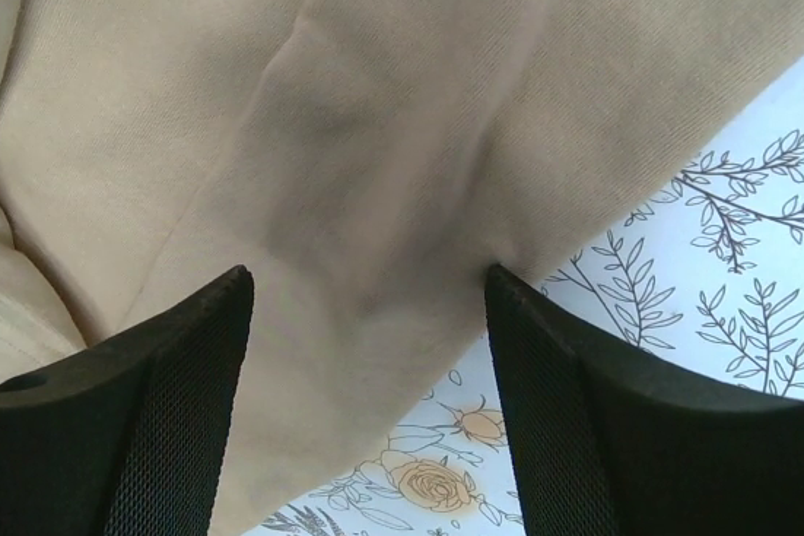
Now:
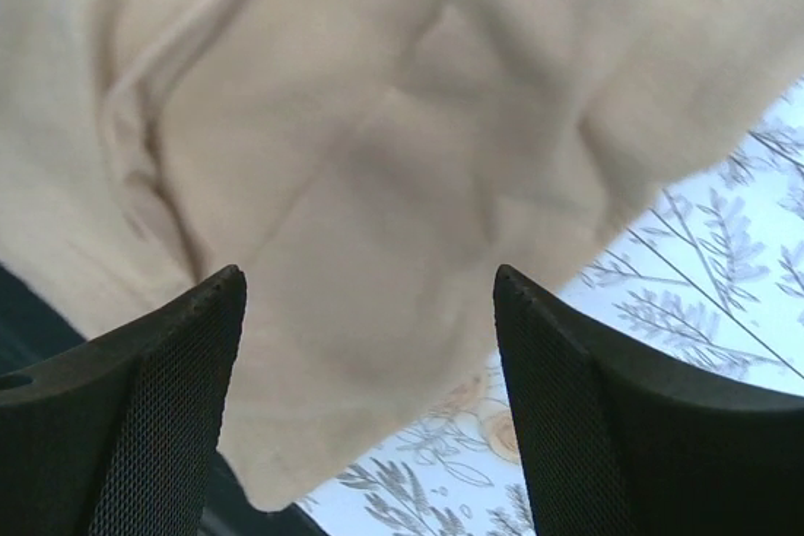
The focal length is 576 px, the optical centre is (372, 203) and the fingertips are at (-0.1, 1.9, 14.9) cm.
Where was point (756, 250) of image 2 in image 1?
[668, 296]
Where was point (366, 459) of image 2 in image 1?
[285, 505]
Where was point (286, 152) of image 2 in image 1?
[139, 201]
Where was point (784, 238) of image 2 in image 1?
[701, 282]
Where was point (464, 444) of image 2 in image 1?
[376, 492]
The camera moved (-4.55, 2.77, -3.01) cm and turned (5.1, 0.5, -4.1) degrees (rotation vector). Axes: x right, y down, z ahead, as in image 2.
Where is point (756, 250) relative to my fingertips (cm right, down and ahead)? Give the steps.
Match in image 1: (668, 296)
Lens distortion: small
Corrected for the turn = (668, 296) rotated by (-5.1, -0.5, 4.1) degrees = (658, 370)
Parallax in y = 370 - 250 = 120 px
Pixels from centre = 370 - 203 = 167 px
Depth = (focal length * move down - pixels from centre * move ahead) / parallax = (576 * 2.77 - 167 * (-3.01)) / 120 = (1595.52 - (-502.67)) / 120 = 2098.19 / 120 = 17.5 cm
Right of the camera = (x - centre x) * depth / focal length = (756 - 372) * 17.5 / 576 = 11.7 cm
Down from the camera = (y - centre y) * depth / focal length = (250 - 203) * 17.5 / 576 = 1.4 cm
From the fingertips = (right, down, depth) - fingertips = (11.7, 1.4, 17.5) - (-0.1, 1.9, 14.9) = (11.8, -0.5, 2.6) cm
Between the fingers? no
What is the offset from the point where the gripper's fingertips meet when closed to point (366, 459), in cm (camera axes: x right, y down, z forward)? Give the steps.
Match in image 1: (285, 505)
Lens distortion: small
Corrected for the turn = (285, 505) rotated by (-5.1, -0.5, 4.1) degrees = (251, 567)
Parallax in x = 251 - 366 = -115 px
Pixels from centre = 251 - 372 = -121 px
Depth = (focal length * move right - pixels from centre * move ahead) / parallax = (576 * (-4.55) - (-121) * (-3.01)) / (-115) = (-2620.8 - 364.21) / (-115) = -2985.01 / (-115) = 26.0 cm
Right of the camera = (x - centre x) * depth / focal length = (366 - 372) * 26.0 / 576 = -0.3 cm
Down from the camera = (y - centre y) * depth / focal length = (459 - 203) * 26.0 / 576 = 11.6 cm
From the fingertips = (right, down, depth) - fingertips = (-0.3, 11.6, 26.0) - (-0.1, 1.9, 14.9) = (-0.2, 9.7, 11.1) cm
Between the fingers? no
